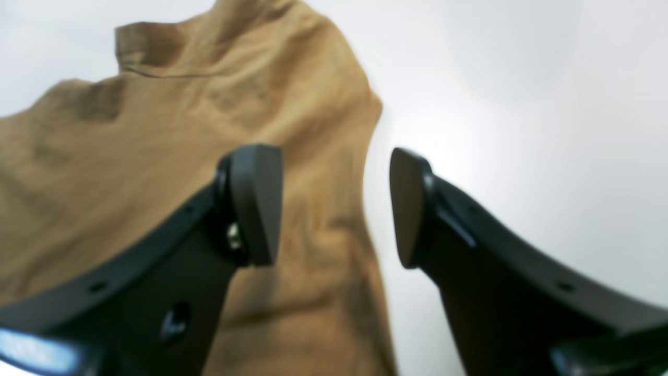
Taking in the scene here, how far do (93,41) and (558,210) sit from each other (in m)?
0.44

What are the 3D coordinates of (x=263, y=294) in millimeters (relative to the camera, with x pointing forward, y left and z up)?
(181, 46, -67)

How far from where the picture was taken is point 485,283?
0.212ft

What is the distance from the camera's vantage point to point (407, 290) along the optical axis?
177 millimetres

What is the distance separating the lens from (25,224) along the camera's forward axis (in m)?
0.22

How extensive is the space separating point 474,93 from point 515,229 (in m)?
0.10

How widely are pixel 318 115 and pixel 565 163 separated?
6.64 inches

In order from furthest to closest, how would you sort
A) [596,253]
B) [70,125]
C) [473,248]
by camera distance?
[70,125]
[596,253]
[473,248]

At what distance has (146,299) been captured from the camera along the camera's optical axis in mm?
57

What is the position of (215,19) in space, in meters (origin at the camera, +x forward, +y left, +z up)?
(0.248, 0.104, 0.148)

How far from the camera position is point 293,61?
0.769ft

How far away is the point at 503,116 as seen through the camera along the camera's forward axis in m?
0.20

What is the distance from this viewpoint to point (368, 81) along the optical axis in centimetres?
22.2

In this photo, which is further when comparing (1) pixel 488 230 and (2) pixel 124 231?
(2) pixel 124 231

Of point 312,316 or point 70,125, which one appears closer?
point 312,316

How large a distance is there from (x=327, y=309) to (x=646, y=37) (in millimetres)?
295

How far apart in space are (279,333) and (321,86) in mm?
175

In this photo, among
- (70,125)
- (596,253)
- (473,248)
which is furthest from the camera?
(70,125)

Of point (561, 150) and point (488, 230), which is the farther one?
point (561, 150)

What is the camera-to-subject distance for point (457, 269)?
74mm

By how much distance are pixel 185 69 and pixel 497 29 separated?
258 millimetres

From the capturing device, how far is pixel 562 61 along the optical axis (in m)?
0.21

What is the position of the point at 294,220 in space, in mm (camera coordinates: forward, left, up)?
(193, 27, -21)
